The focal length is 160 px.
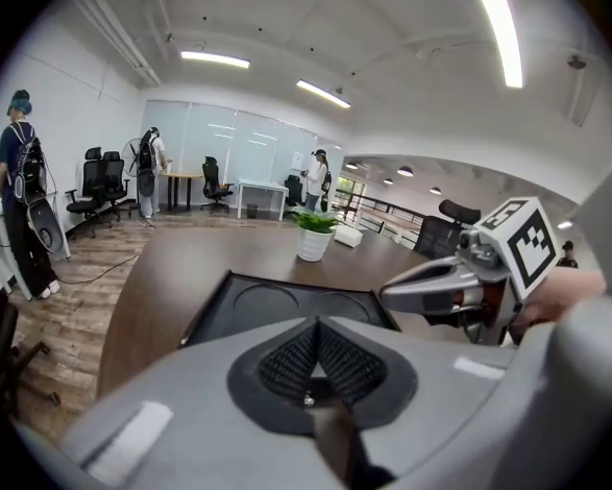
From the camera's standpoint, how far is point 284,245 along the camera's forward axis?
53.2 cm

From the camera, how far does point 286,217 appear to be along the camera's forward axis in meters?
3.953

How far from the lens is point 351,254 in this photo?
581 millimetres

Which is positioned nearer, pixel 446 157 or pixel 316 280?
pixel 316 280

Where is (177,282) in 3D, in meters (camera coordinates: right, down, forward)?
(-0.258, 0.075, 0.264)

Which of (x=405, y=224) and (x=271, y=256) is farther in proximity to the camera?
(x=405, y=224)

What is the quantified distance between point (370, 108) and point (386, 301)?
518.1cm

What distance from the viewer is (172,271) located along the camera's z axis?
28.3cm

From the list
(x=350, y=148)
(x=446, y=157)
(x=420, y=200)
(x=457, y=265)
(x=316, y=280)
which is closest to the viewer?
(x=457, y=265)

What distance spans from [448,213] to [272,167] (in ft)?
12.420

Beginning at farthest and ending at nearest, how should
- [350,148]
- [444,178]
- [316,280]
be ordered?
1. [350,148]
2. [444,178]
3. [316,280]

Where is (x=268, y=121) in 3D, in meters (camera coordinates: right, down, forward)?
(-0.926, -2.969, 3.148)

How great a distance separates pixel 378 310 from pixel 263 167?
13.504ft

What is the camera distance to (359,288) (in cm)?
38.6

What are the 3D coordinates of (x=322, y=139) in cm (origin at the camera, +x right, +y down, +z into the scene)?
(45.5, -299.3, 391.2)

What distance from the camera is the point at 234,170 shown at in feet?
10.872

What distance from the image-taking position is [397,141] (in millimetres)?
2807

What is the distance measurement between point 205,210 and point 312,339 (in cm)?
376.5

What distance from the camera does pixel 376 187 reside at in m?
4.761

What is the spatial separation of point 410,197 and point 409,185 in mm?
373

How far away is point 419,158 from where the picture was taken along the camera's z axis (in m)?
2.517

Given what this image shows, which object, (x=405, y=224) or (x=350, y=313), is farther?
(x=405, y=224)

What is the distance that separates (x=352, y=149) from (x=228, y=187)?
3.581 meters
